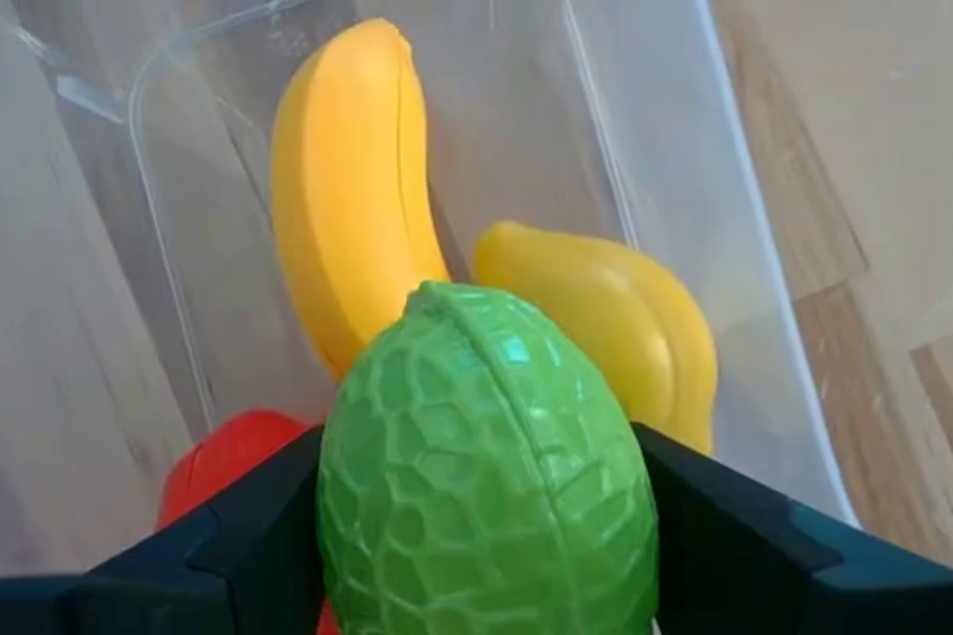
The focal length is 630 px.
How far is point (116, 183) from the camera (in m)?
0.167
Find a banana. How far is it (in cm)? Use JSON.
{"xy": [351, 208], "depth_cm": 12.5}
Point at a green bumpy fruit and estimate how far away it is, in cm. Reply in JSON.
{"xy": [488, 517], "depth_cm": 7.2}
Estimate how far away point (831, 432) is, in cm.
15.0
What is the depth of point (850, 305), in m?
0.149
